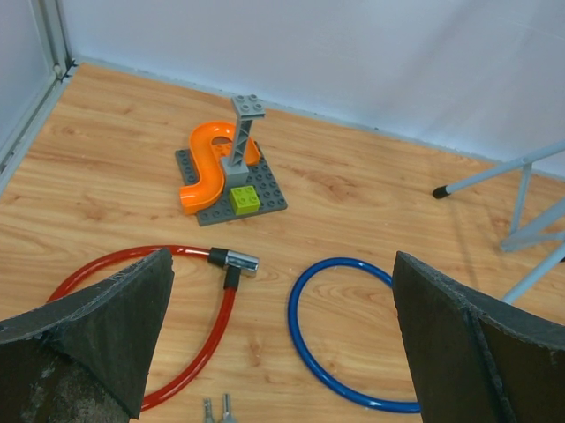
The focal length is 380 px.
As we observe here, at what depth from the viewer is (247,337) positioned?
432mm

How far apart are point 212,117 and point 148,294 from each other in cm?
53.7

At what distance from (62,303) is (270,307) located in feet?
1.25

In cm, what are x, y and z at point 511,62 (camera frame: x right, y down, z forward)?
(37.3, -24.4, 61.5)

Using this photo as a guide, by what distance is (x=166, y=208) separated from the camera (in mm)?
501

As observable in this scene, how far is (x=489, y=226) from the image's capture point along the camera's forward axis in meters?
0.65

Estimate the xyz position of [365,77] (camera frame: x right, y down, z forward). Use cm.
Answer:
(14.2, -22.8, 65.0)

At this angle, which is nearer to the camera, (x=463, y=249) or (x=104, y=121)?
(x=104, y=121)

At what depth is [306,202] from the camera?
0.57 meters

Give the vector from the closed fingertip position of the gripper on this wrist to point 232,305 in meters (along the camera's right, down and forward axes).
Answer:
(-0.057, 0.089, 0.287)

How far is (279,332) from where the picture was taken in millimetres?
446

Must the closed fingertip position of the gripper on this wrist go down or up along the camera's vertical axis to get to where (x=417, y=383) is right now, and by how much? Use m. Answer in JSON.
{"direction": "down", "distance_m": 0.036}

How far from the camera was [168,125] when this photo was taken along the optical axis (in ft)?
1.92

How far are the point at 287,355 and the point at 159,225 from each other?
225 mm

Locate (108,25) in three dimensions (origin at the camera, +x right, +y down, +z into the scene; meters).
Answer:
(-0.274, -0.292, 0.599)

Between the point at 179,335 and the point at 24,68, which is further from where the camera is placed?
the point at 24,68

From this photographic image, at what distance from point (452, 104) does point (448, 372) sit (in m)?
0.68

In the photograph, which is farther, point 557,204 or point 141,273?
point 557,204

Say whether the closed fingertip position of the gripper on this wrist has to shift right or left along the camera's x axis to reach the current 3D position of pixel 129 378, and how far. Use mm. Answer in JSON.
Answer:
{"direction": "left", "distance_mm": 43}

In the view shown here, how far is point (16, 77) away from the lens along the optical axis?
53.5cm

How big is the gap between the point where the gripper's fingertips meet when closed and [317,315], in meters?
0.34

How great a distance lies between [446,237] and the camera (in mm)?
603

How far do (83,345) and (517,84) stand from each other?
75.9 centimetres

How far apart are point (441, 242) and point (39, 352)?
60.4cm

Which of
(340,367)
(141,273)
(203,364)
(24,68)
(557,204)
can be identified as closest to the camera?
(141,273)

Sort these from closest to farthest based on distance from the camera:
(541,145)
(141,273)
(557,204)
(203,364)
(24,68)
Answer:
(141,273)
(203,364)
(557,204)
(24,68)
(541,145)

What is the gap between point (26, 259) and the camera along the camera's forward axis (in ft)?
1.37
